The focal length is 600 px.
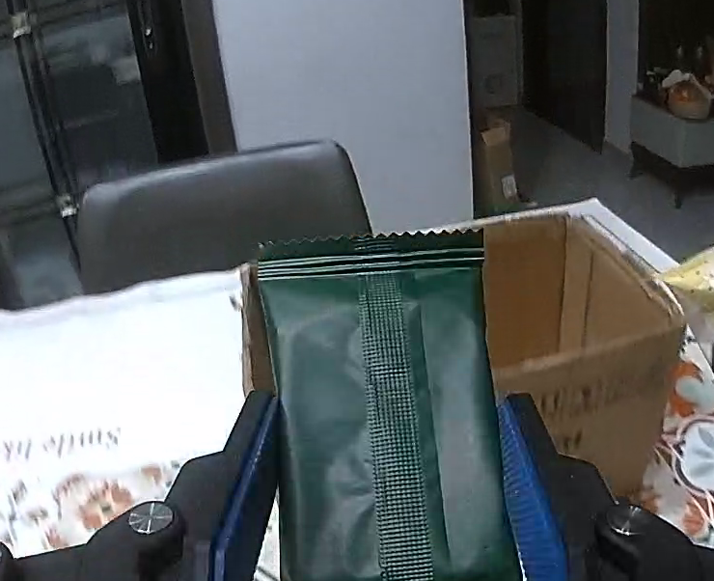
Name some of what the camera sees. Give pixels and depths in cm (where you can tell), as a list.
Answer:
- open cardboard box (590, 336)
- dark green snack packet (392, 442): 11.5 cm

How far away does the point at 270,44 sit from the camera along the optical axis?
128.4 cm

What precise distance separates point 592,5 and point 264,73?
78.84 inches

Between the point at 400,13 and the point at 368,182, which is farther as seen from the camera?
the point at 368,182

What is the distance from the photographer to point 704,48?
219.8 cm

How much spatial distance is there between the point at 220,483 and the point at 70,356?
57.5cm

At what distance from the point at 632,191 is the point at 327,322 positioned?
8.466ft

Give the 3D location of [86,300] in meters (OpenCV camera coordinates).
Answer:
(-0.333, 0.016, 0.679)

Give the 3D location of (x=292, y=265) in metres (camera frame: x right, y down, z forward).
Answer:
(-0.015, -0.006, 0.136)

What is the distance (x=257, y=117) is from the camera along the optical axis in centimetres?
137.0

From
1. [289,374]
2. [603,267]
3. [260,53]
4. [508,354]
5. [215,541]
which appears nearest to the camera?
[215,541]

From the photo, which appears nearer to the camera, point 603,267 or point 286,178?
point 603,267

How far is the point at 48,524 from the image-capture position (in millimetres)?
397

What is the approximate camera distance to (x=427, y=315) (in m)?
0.128

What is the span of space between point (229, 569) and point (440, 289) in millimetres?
77

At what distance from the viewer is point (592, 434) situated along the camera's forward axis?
1.010 ft

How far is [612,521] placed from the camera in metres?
0.075

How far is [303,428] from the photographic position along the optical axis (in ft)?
0.387
